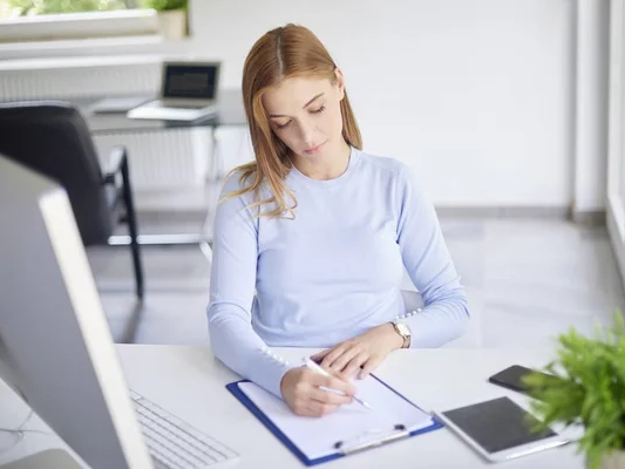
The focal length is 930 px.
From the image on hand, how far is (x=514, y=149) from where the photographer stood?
4463 mm

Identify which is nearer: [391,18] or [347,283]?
[347,283]

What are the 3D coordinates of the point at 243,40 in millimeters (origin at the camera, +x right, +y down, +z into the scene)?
(-336, -942, 4523)

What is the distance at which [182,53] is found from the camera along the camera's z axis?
4620 mm

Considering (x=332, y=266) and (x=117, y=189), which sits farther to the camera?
(x=117, y=189)

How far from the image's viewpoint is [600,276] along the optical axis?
12.0 ft

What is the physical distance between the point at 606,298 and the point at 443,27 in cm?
158

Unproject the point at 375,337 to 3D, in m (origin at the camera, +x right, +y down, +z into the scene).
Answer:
(0.10, 0.17, 1.50)

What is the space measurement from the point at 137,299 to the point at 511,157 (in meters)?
1.92

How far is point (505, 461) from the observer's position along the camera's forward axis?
3.75ft

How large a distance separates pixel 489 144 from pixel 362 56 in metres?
0.74

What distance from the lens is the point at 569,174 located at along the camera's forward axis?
175 inches

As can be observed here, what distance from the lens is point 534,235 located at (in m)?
4.25

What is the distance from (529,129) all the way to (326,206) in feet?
9.60

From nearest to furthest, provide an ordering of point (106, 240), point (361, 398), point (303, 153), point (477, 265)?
1. point (361, 398)
2. point (303, 153)
3. point (106, 240)
4. point (477, 265)

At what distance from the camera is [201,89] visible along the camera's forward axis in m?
3.71

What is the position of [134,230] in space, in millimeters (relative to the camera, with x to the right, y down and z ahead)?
(-695, -16, 3639)

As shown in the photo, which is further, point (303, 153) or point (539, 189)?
point (539, 189)

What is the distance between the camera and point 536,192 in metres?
4.51

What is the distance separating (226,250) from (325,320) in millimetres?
222

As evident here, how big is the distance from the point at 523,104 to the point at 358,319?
2942mm

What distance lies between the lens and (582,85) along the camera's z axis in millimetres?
4249

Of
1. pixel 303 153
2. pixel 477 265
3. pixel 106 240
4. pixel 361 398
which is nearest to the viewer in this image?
pixel 361 398
